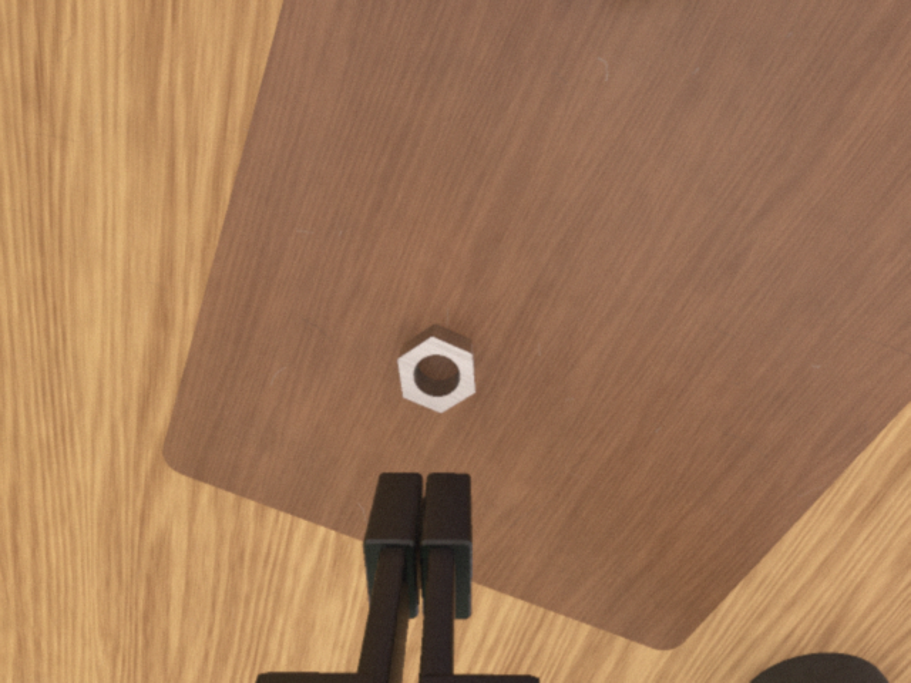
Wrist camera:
how far forward along the gripper's pointing direction is the nut relative to the finger tips
Spell it out.
=> one hundred thirteen millimetres
How big is the gap between the gripper tips and the spot at 614,229? Spell it out.
=> one hundred forty-seven millimetres
is it lined up with the nut within 10 millimetres or not
True or false?
=> false
my fingertips and the spot at 265,115: how far apart? Spell it out.
=> one hundred sixty-six millimetres
